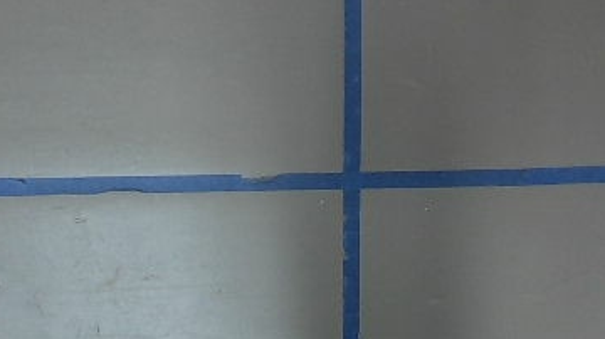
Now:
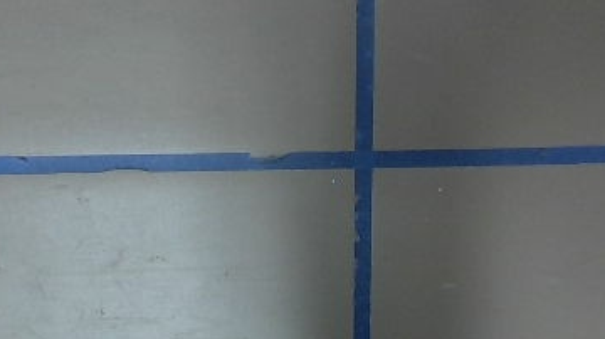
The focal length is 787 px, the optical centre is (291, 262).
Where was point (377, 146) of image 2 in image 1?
[364, 168]
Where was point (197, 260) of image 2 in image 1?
[191, 279]
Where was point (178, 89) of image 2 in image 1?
[173, 113]
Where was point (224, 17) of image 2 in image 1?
[217, 44]
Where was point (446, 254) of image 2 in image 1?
[432, 271]
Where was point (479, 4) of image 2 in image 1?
[462, 31]
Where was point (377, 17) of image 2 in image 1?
[364, 44]
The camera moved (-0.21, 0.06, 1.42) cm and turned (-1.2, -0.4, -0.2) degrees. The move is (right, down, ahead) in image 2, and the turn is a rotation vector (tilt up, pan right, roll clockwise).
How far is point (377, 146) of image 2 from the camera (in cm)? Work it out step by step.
In image 1: (364, 168)
Lens distortion: small
Without the rotation = (364, 168) rotated by (1.2, 0.4, 0.2) degrees = (370, 151)
Disparity in x = 370 - 377 = -7 px, too small to triangulate
Depth by eye ≈ 43.5 cm
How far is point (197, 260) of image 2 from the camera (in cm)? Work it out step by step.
In image 1: (191, 279)
Lens distortion: small
Without the rotation = (191, 279) rotated by (1.2, 0.4, 0.2) degrees = (197, 262)
Disparity in y = 262 - 260 = 2 px, too small to triangulate
Depth by eye ≈ 44.6 cm
